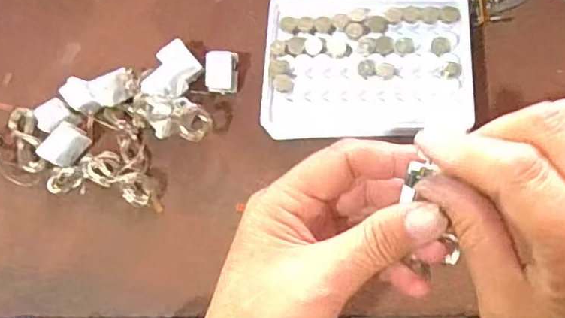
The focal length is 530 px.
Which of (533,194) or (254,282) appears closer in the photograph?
(533,194)

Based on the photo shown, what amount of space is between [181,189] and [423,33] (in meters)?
0.190

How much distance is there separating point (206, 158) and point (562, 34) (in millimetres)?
262

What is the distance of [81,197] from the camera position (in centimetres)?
36.7

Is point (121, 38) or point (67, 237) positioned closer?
point (67, 237)

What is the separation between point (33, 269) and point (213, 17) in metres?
0.208

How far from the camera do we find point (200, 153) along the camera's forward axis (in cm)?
37.0

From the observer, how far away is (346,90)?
13.13 inches

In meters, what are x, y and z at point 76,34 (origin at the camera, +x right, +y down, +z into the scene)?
(-0.147, -0.091, 0.418)

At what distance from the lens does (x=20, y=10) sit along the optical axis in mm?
432

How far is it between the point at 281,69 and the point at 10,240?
0.206 meters

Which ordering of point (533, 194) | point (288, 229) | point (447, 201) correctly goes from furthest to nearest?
point (288, 229)
point (447, 201)
point (533, 194)

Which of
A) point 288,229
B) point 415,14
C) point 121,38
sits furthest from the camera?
point 121,38

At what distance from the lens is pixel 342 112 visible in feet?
1.085

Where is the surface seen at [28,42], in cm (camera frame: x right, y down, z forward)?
(-18.0, -8.4, 42.0)

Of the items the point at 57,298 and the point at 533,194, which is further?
the point at 57,298

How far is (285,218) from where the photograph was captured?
237 millimetres

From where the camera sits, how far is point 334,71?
0.339m

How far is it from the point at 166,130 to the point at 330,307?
17.9cm

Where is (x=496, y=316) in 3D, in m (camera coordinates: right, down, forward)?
(0.083, 0.062, 0.193)

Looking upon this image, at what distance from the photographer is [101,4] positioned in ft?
1.391

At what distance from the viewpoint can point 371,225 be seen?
226 millimetres

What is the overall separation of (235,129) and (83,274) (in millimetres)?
132
